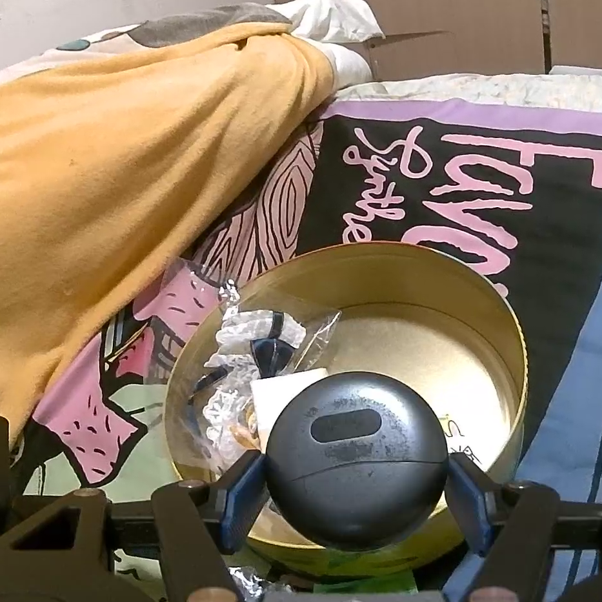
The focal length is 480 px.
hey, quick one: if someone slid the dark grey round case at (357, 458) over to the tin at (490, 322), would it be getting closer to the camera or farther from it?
farther
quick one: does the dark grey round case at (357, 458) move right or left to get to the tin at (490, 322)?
right
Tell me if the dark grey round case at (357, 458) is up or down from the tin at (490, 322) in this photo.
down
